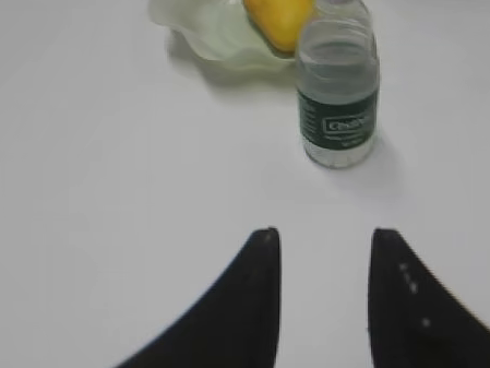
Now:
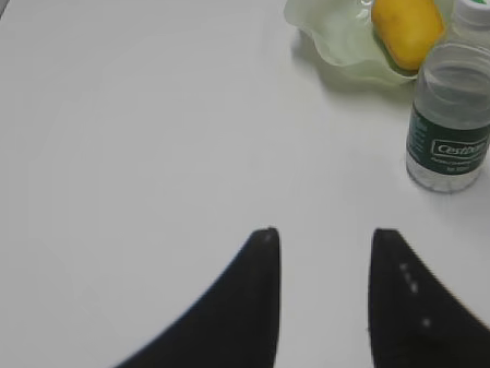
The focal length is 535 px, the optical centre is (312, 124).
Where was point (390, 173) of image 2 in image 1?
[289, 158]
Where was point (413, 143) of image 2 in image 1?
[305, 125]
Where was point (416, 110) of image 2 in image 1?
[300, 93]
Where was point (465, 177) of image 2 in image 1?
[361, 148]
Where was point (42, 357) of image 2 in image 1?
out of view
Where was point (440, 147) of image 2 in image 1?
[331, 125]
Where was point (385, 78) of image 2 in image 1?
[267, 63]
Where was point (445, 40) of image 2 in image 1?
[313, 19]
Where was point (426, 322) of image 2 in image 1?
on the gripper
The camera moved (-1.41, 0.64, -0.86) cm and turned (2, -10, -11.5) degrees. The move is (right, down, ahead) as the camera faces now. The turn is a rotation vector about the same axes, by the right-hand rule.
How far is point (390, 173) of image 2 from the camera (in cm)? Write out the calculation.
Match in image 1: (289, 158)
Lens distortion: small
Corrected for the turn = (289, 158) rotated by (-2, 10, 11.5) degrees = (374, 181)
Parallax in x = 374 - 390 = -16 px
Pixels from centre = 374 - 312 = 62 px
Depth = (focal length * move right - pixels from centre * move ahead) / parallax = (535 * (-1.41) - 62 * (-0.86)) / (-16) = (-754.35 - (-53.32)) / (-16) = -701.03 / (-16) = 43.8 cm
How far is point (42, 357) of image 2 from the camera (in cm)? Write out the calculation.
Match in image 1: out of view, so can't triangulate
Depth ~ 34.3 cm
